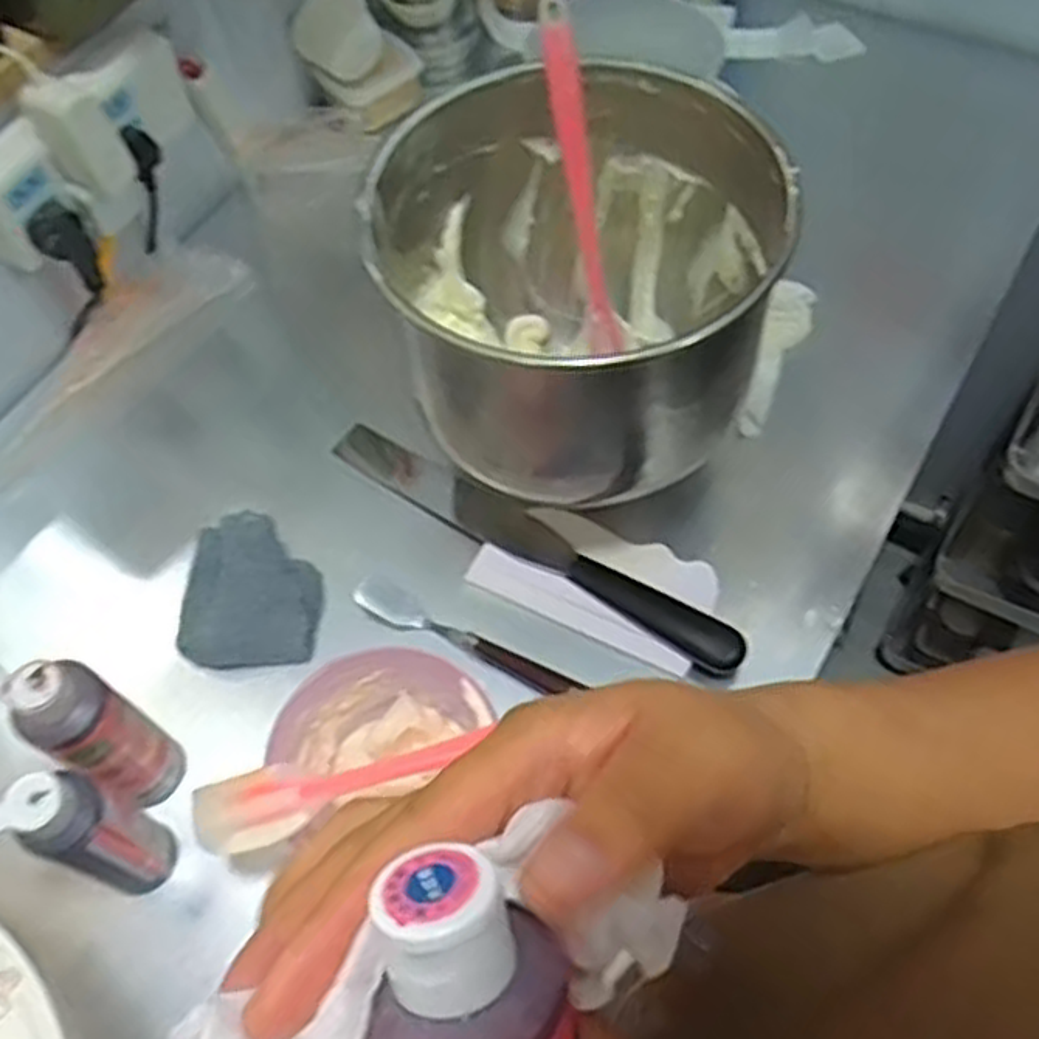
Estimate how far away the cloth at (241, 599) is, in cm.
63.4
